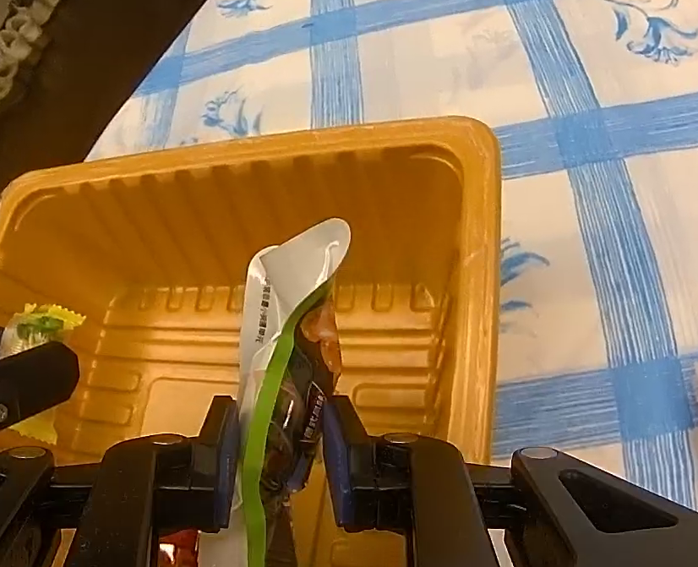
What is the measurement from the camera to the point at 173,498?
8.7 cm

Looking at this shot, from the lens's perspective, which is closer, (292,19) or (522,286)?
(522,286)

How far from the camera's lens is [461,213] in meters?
0.19

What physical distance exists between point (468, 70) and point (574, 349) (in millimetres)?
152

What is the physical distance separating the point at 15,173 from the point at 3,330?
170.9 cm

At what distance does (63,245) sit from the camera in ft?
0.88

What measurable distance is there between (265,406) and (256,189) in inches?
4.87

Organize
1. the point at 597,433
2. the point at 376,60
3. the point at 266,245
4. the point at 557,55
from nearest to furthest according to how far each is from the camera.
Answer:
1. the point at 597,433
2. the point at 266,245
3. the point at 557,55
4. the point at 376,60

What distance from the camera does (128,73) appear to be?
1.68 meters

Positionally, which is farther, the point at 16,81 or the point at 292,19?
the point at 16,81

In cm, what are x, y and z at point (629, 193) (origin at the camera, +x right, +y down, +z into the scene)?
(11.8, -3.6, 24.5)

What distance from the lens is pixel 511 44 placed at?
0.30m

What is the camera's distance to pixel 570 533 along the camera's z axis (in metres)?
0.07

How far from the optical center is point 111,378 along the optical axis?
0.28m

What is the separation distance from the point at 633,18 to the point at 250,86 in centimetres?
21.5

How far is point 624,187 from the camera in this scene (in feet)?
0.81

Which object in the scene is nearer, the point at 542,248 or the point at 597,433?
the point at 597,433

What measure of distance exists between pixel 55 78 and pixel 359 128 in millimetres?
1949

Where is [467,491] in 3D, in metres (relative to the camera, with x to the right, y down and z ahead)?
(0.017, 0.028, 0.082)

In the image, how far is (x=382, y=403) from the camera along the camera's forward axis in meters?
0.23

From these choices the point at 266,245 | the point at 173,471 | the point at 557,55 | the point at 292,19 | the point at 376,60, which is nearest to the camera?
the point at 173,471

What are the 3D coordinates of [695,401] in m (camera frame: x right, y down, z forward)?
(0.125, 0.043, 0.200)
